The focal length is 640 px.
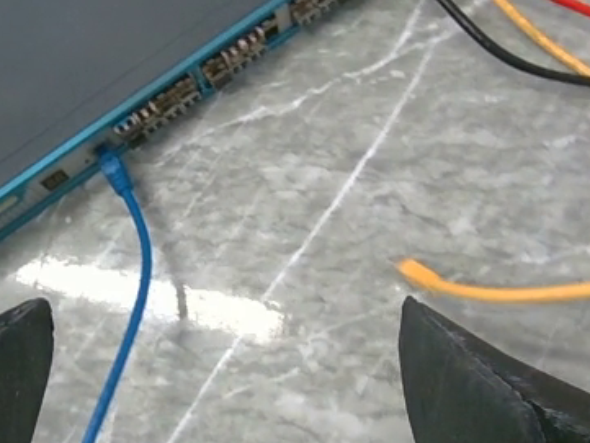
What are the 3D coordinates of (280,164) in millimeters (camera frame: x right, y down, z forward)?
(-10, -36, 405)

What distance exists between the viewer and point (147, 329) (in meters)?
0.381

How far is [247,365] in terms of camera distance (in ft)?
1.203

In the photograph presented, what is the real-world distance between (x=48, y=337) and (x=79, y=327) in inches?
10.16

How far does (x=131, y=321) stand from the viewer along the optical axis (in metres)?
0.367

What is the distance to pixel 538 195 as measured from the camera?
0.379 m

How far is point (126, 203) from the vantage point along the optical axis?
0.389 m

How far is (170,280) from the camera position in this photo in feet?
1.275

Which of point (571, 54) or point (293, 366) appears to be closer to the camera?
point (293, 366)

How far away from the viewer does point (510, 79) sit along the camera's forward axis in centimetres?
40.5

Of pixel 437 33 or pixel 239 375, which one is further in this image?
pixel 437 33

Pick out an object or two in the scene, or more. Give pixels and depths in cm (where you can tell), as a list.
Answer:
- switch port (105, 154): 39.8 cm
- blue cable (133, 324)

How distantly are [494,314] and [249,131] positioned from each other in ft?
0.606

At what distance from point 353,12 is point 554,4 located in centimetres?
12.5

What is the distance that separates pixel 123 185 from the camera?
392 millimetres

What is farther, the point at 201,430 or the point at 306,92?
the point at 306,92

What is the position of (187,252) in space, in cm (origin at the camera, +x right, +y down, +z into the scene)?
(-6.7, 1.9, 39.3)

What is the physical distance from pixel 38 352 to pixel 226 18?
297 millimetres
